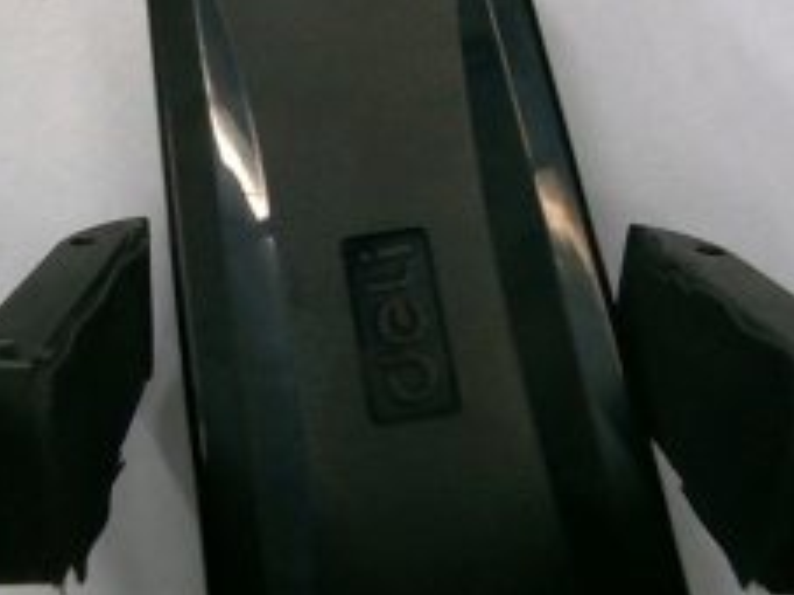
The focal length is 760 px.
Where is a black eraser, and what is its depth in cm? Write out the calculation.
Position in the image: (390, 267)
Endpoints: (176, 285), (593, 239)
Size in the image = √((593 − 176)² + (285 − 239)²) = 420 px
Actual size ≈ 4.7 cm
Distance from the camera = focal length × actual size ÷ size in the image = 760 × 4.7 ÷ 420 = 8.5 cm
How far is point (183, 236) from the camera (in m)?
0.089
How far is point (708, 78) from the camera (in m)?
0.123
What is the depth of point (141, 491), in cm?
10.6
